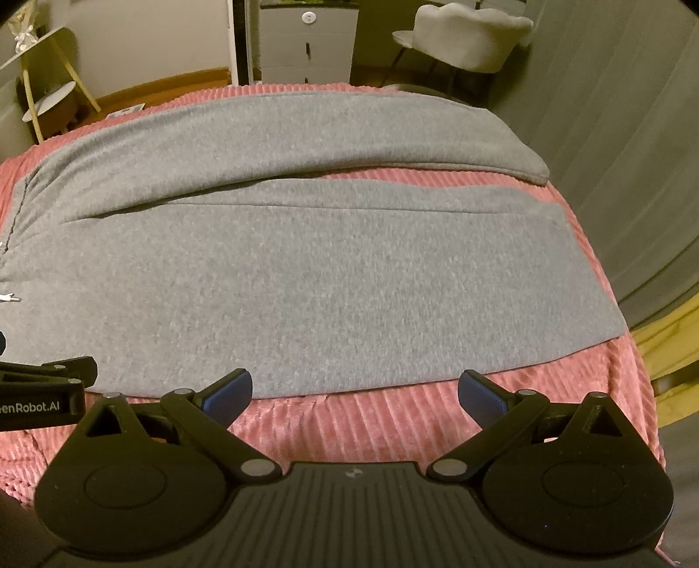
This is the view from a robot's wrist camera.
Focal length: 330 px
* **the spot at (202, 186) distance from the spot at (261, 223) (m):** 0.10
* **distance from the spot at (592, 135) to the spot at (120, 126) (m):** 1.34
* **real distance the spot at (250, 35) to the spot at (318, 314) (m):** 1.43
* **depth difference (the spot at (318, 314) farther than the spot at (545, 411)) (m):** 0.22
